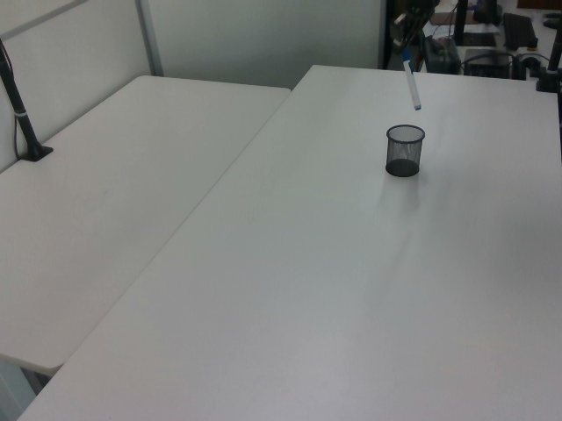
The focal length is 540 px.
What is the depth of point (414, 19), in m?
1.113
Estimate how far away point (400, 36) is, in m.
1.131
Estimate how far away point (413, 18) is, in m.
1.115
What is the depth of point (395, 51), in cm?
118.4
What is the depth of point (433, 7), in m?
1.083
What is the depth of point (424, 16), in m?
1.125
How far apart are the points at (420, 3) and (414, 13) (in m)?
0.032
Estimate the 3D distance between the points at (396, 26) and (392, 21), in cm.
1.3
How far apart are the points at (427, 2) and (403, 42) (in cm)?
11.0
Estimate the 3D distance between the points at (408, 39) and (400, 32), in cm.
7.1
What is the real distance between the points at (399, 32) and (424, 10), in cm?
6.3
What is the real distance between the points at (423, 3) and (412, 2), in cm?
2.3
